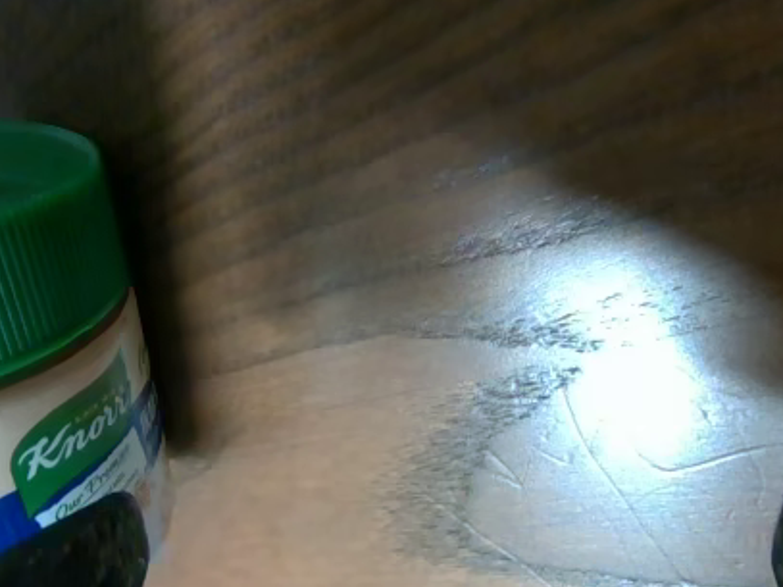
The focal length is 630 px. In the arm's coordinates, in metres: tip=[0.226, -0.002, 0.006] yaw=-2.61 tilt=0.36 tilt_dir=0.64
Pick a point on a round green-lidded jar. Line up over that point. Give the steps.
Round green-lidded jar: pixel (2, 424)
Spot straight below the gripper: (493, 466)
Gap right in the picture ≈ -0.057 m
Gap up in the picture ≈ 0.023 m
Picture right, in the arm's axes = (cos(yaw), sin(yaw)) = (cos(-2.61), sin(-2.61)) = (-0.862, -0.507)
Picture up, in the arm's axes = (-sin(yaw), cos(yaw)) = (0.507, -0.862)
Move = gap right × picture right + gap up × picture up = -0.057 × (-0.862, -0.507) + 0.023 × (0.507, -0.862) = (0.061, 0.009) m
New position = tip + move = (0.226, -0.002) + (0.061, 0.009) = (0.287, 0.007) m
Length of the move = √(0.061² + 0.009²) = 0.062 m
Lined up before moving (within 0.02 m)? 0.062 ≥ 0.02, so no
